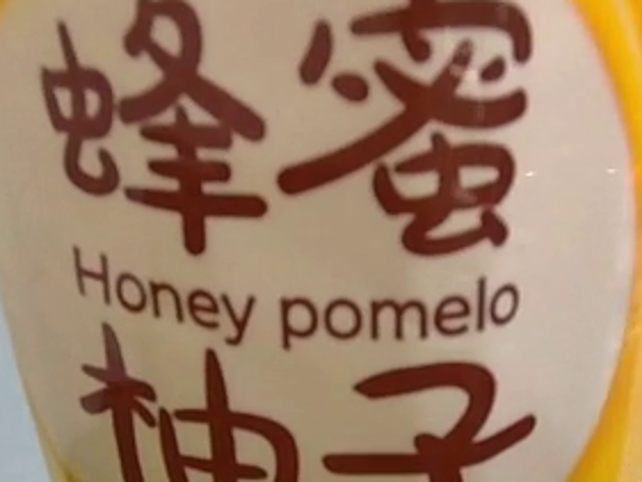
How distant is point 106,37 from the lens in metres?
0.062

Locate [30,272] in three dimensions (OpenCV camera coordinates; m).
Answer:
(-0.023, 0.003, 0.074)

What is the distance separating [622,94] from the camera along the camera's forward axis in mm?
65

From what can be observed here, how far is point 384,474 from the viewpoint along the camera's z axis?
0.224ft

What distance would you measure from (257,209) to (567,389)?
0.029 metres

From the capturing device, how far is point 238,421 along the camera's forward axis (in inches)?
2.70

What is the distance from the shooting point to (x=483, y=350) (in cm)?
6.6

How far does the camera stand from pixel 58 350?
0.246 ft

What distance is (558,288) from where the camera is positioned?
67 mm

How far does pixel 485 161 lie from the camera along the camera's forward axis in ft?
0.203

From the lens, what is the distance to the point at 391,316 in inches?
2.52

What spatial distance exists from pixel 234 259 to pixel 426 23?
0.067ft

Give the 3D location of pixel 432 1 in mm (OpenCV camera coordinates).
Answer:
(7, -15, 58)

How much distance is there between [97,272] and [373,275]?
0.021 metres

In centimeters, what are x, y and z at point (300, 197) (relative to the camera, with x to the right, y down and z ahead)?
(-0.1, -0.3, 6.2)

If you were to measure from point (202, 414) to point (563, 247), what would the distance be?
0.030 m
